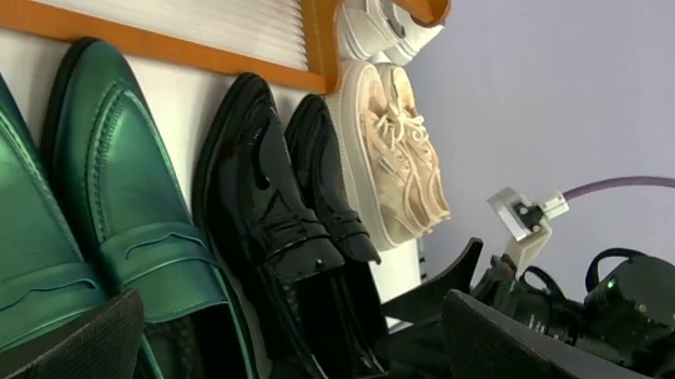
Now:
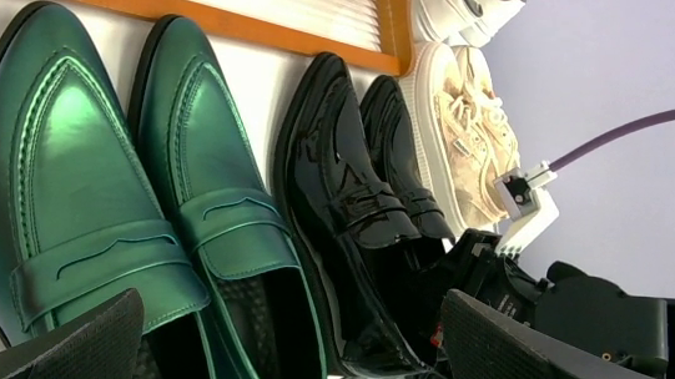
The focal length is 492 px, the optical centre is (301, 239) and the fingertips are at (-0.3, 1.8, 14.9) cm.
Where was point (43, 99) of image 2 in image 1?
out of view
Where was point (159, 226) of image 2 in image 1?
[77, 270]
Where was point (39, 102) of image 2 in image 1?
out of view
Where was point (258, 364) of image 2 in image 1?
out of view
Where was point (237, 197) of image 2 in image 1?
[162, 233]
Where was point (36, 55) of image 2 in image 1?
out of view
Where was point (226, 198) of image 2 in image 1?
[150, 235]
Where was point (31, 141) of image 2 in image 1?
out of view
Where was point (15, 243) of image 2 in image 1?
out of view
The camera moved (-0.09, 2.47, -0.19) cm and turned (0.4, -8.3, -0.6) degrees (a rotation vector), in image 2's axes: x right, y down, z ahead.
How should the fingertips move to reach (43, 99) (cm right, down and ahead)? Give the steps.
Match in image 1: out of view, so can't triangulate
Estimated depth ≈ 25.5 cm
Right of the camera ≈ -13.6 cm
Down from the camera ≈ -7.4 cm
From the fingertips = (right, down, depth) - fingertips = (-13.6, -7.4, 25.5) - (-0.3, 1.8, 14.9) = (-13.3, -9.2, 10.6) cm
Between the fingers? no
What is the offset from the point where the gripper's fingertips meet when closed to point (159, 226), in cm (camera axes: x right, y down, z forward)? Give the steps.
Match in image 1: (77, 270)
Lens distortion: small
Without the rotation = (77, 270) rotated by (-0.4, 8.3, 0.6) degrees = (158, 270)
Parallax in y = 270 - 226 = 44 px
Pixels from centre = 270 - 239 = 31 px
Depth = (focal length × move down - pixels from centre × move ahead) / parallax = (492 × 2.47 - 31 × (-0.19)) / 44 = (1215.24 - (-5.89)) / 44 = 1221.13 / 44 = 27.8 cm
Right of the camera = (x - centre x) × depth / focal length = (159 - 301) × 27.8 / 492 = -8.0 cm
Down from the camera = (y - centre y) × depth / focal length = (226 - 239) × 27.8 / 492 = -0.7 cm
From the fingertips = (right, down, depth) - fingertips = (-8.0, -0.7, 27.8) - (-0.3, 1.8, 14.9) = (-7.7, -2.5, 12.9) cm
Between the fingers? no
